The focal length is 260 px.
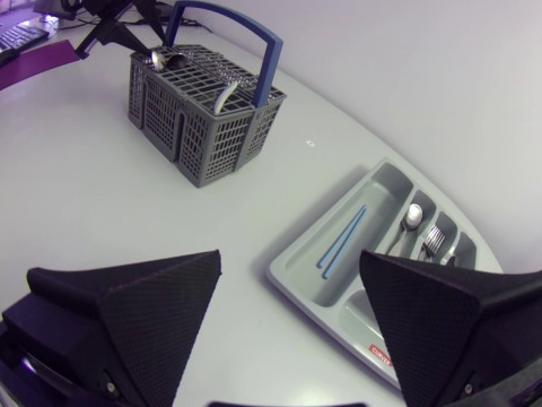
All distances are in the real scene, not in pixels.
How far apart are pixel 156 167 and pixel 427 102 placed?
2.100 feet

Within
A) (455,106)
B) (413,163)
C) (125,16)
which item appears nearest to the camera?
(455,106)

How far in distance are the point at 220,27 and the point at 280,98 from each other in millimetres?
750

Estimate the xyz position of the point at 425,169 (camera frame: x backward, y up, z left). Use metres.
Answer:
(-0.631, 0.095, -0.436)

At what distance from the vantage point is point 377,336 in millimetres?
277

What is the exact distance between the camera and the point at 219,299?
25.9 centimetres

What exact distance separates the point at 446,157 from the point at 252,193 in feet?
1.813

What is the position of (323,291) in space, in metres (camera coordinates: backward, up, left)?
(-0.303, -0.110, -0.064)

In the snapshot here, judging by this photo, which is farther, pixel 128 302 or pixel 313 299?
pixel 313 299

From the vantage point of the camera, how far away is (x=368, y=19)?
0.522 metres

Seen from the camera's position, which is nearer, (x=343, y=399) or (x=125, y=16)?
(x=343, y=399)

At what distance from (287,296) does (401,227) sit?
0.942ft

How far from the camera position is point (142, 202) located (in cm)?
30.0

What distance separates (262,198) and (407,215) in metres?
0.277

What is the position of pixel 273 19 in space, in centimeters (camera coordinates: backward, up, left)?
(-68.4, 59.6, 0.4)

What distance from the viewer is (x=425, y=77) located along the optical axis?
1.685ft

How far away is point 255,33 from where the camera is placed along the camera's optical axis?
9.74 inches

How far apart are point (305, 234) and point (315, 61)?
603mm

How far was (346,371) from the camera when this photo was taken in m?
0.240

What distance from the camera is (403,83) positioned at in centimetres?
55.8

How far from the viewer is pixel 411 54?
50.5cm

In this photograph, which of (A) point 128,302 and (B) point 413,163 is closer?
(A) point 128,302

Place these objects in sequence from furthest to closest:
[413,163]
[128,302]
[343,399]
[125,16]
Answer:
1. [125,16]
2. [413,163]
3. [343,399]
4. [128,302]
